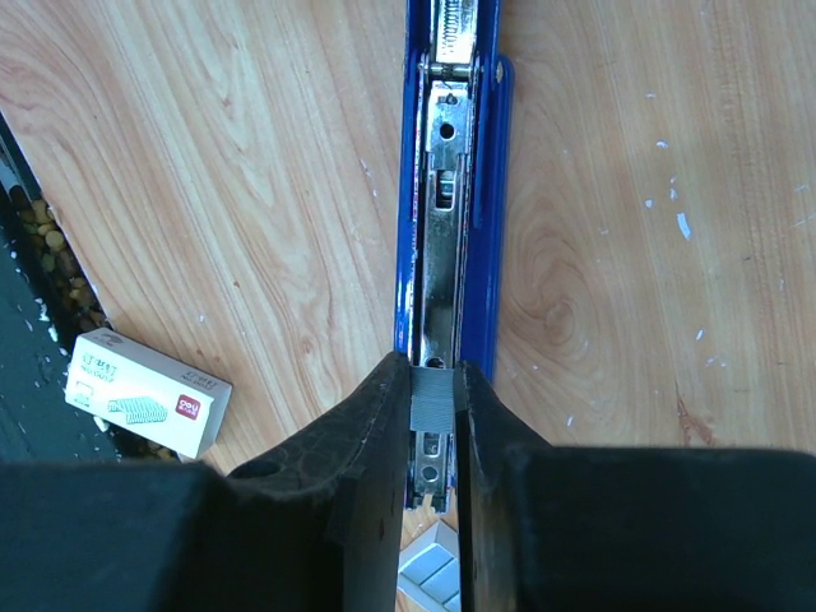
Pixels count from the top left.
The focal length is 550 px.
Prompt: Not the length, the width: how wide is the white box seen at [145, 392]?
Response: 3.0 cm

Prompt: how long the white box seen at [145, 392] is?
Response: 5.7 cm

Prompt: How far back from the lens is the white box seen at [145, 392]?
Response: 19.8 cm

